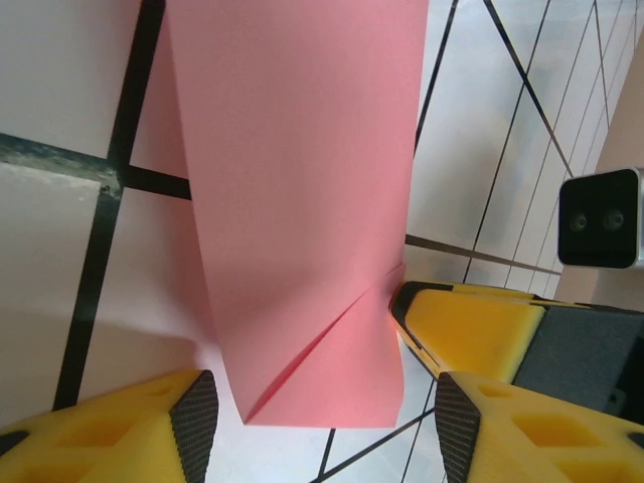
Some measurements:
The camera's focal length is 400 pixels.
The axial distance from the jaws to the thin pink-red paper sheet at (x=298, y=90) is 3.1 centimeters.
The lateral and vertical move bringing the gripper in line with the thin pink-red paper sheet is 0.7 centimeters to the left and 6.3 centimeters up.
